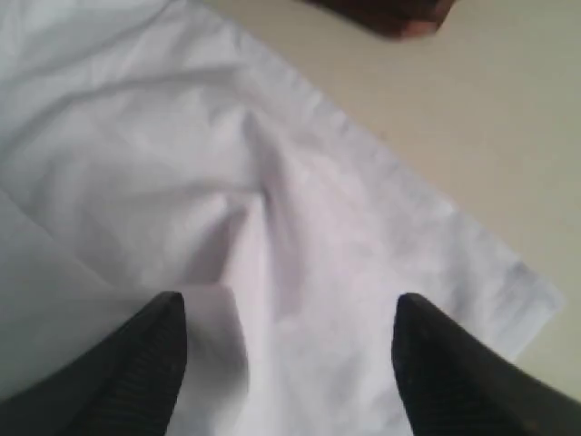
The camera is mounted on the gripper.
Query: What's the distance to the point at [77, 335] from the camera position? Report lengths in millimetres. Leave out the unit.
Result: 210
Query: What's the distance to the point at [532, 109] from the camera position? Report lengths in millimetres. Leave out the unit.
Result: 269
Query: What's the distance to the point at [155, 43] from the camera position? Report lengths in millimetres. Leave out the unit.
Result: 287
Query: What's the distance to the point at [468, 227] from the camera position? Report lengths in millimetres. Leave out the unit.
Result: 237
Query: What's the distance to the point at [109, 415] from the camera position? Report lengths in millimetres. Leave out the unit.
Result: 72
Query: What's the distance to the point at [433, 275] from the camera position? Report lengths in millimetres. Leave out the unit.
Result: 226
